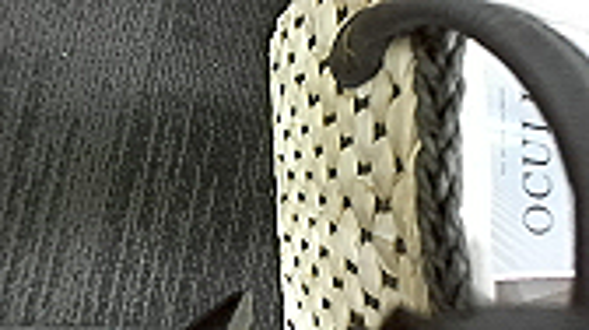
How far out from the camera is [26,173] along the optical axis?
195mm

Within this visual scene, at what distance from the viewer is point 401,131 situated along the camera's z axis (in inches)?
4.49

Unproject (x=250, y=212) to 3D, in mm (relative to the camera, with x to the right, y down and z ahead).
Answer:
(-31, 30, 245)

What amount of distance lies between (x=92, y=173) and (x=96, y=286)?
0.243 ft

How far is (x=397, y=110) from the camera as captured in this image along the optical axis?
0.380 feet

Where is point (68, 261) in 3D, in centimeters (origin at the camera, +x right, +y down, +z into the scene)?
(-14.3, 5.6, 20.1)

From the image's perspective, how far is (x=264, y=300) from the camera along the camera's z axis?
24.6cm

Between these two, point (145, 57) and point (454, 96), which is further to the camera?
point (145, 57)

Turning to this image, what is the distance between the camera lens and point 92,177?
8.20 inches

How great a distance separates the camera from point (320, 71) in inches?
6.90

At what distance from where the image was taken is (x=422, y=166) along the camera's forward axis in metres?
0.10

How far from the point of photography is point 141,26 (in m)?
0.22

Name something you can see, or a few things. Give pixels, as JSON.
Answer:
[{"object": "dark loop handle", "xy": [492, 36]}]

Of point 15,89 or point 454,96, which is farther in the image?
point 15,89

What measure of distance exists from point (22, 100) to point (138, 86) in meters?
0.07

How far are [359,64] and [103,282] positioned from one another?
0.681 ft

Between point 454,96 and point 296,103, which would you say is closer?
point 454,96

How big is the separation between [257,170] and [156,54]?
112mm
